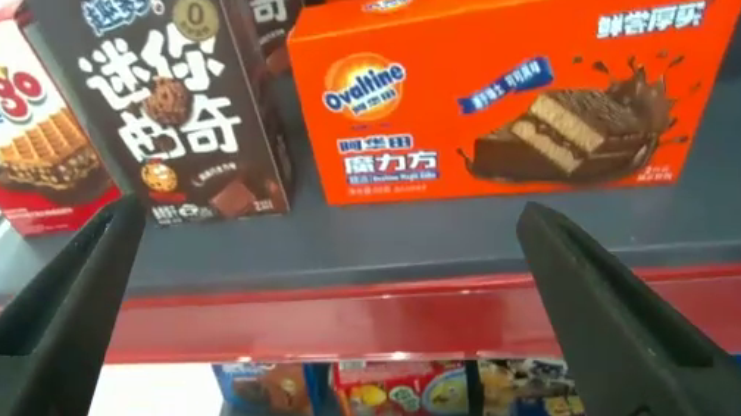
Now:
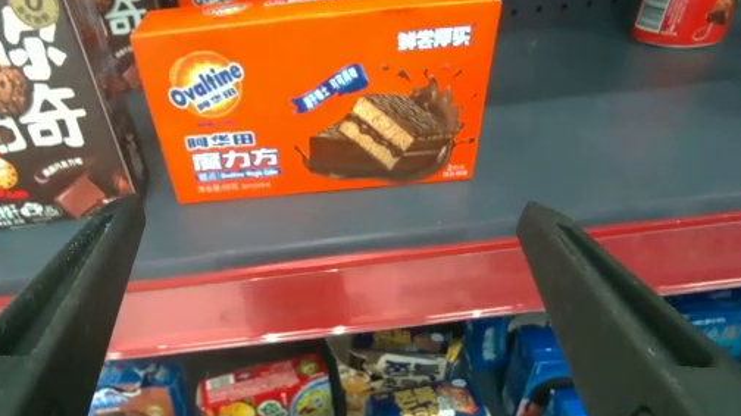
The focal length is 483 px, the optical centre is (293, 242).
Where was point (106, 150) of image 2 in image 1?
[259, 155]
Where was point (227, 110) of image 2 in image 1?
[384, 113]
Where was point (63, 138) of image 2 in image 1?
[219, 145]
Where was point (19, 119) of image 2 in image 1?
[180, 128]
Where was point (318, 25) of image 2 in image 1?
[497, 16]
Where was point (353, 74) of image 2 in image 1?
[535, 68]
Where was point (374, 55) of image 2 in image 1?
[564, 45]
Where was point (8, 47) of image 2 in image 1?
[171, 61]
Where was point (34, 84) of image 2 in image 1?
[194, 95]
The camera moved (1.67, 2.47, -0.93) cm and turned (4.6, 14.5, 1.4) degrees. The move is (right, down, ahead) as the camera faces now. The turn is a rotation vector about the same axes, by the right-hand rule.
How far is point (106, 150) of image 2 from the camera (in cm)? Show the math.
Match in image 1: (259, 155)
Lens distortion: small
Without the rotation = (259, 155) rotated by (-4.6, -14.5, -1.4) degrees = (130, 194)
Disparity in y = 194 - 150 = 44 px
Pixels from centre = 194 - 242 = -48 px
Depth = (focal length * move down - pixels from centre * move ahead) / disparity = (483 * 2.47 - (-48) * (-0.93)) / 44 = (1193.01 - 44.64) / 44 = 1148.37 / 44 = 26.1 cm
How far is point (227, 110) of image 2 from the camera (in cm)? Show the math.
Match in image 1: (384, 113)
Lens distortion: small
Without the rotation = (384, 113) rotated by (-4.6, -14.5, -1.4) degrees = (257, 155)
Disparity in y = 155 - 110 = 45 px
Pixels from centre = 155 - 242 = -87 px
Depth = (focal length * move down - pixels from centre * move ahead) / disparity = (483 * 2.47 - (-87) * (-0.93)) / 45 = (1193.01 - 80.91) / 45 = 1112.1 / 45 = 24.7 cm
